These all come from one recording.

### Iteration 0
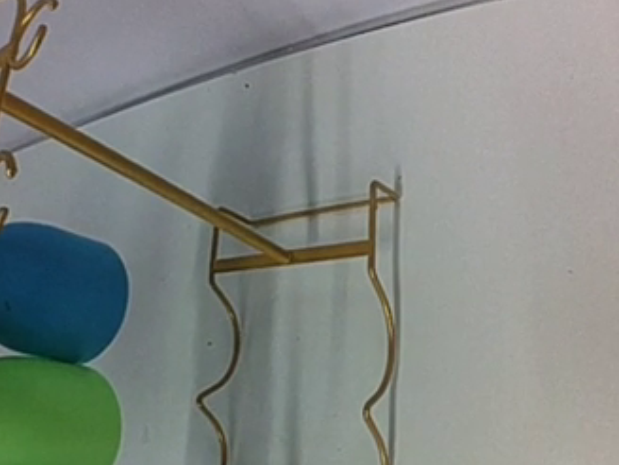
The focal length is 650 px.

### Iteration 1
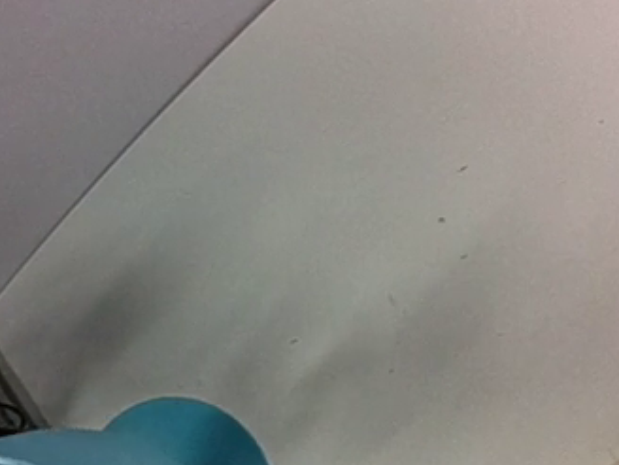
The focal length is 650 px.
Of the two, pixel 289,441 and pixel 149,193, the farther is pixel 149,193.
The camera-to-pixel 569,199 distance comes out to 18.3 inches.
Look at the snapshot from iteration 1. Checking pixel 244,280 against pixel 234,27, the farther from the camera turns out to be pixel 234,27.
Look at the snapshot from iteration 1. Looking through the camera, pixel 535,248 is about 18.0 inches away.
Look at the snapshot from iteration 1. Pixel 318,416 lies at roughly 17.8 inches from the camera.
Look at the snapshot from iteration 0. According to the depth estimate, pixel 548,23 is 19.7 inches from the camera.
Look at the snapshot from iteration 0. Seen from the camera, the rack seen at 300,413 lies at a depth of 19.6 inches.
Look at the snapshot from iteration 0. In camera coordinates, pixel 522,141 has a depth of 18.9 inches.
